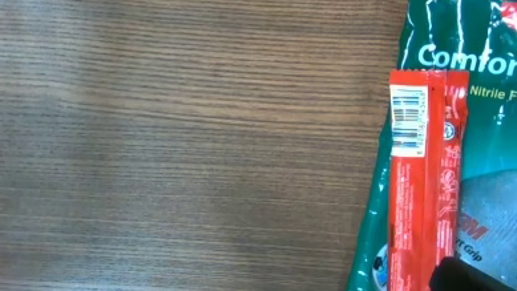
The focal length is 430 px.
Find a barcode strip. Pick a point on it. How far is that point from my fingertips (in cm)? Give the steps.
Where the fingertips would meet: at (206, 284), depth ≈ 9.5 cm
Barcode strip: at (410, 96), depth ≈ 19.3 cm
Ahead = object depth - fingertip depth = 19.3 - 9.5 = 9.8 cm
Right of the fingertips ≈ 9.1 cm
Down from the fingertips ≈ -4.9 cm
Total distance = √(ahead² + right² + down²) = √(9.8² + 9.1² + (-4.9)²) = 14.2 cm
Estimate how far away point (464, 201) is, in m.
0.194
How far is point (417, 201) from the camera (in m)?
0.193
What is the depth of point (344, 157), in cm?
21.5
